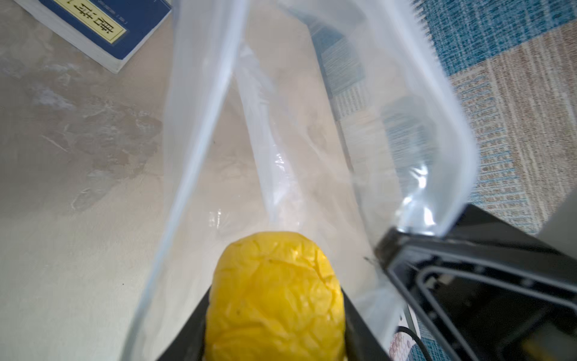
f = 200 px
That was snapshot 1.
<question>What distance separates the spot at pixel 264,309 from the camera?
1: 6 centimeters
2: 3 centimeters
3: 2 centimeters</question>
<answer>1</answer>
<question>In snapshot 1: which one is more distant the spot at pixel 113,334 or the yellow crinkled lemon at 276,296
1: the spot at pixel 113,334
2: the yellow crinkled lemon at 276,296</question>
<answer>1</answer>
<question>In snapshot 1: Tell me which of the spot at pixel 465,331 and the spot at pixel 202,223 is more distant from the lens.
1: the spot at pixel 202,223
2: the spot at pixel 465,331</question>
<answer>1</answer>
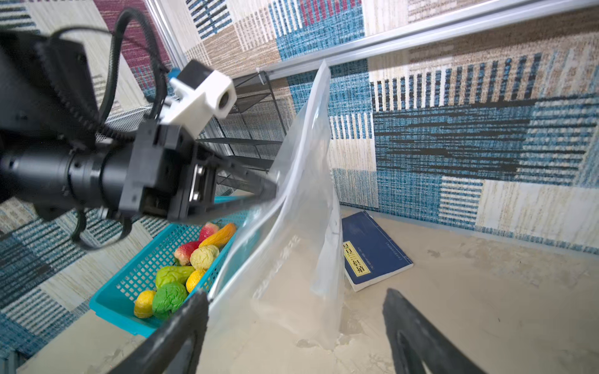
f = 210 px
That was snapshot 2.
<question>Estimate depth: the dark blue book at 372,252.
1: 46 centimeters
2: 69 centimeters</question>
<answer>1</answer>
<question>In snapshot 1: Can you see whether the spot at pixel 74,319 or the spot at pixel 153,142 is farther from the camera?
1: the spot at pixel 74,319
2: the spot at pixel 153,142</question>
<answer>2</answer>
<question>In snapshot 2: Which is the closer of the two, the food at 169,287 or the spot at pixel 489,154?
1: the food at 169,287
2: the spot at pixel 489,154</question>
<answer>2</answer>
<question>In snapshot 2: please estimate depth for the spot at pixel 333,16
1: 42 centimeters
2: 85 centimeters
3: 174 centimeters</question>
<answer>1</answer>
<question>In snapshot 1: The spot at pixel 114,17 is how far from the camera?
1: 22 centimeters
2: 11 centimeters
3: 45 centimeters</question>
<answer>1</answer>
